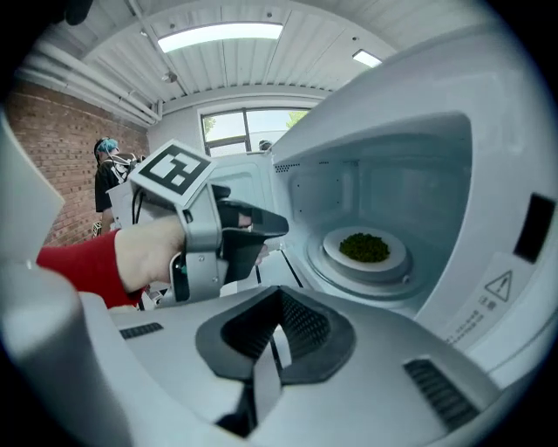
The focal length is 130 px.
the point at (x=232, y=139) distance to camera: 201 centimeters
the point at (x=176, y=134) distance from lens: 160 centimeters
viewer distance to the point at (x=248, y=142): 209 centimeters
